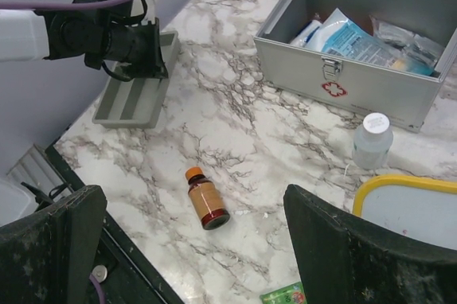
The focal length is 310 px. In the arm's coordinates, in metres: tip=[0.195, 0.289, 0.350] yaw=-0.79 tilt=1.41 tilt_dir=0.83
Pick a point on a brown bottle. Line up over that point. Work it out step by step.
Brown bottle: at (205, 196)
Where the gripper would land: (286, 284)
Gap right in the image ≈ -0.098 m
Gap up in the image ≈ 0.125 m
Image right, in the arm's axes = (cos(yaw), sin(yaw)) = (cos(-0.79), sin(-0.79)) = (0.704, -0.710)
Image up, in the arm's axes = (-sin(yaw), cos(yaw)) = (0.710, 0.704)
Move = gap right × image right + gap up × image up = -0.098 × (0.704, -0.710) + 0.125 × (0.710, 0.704) = (0.020, 0.158) m
Goal = tip + move = (0.195, 0.289) + (0.020, 0.158) = (0.215, 0.447) m
Distance to move = √(0.020² + 0.158²) = 0.159 m
Lined up before moving (within 0.02 m)? 0.159 ≥ 0.02, so no
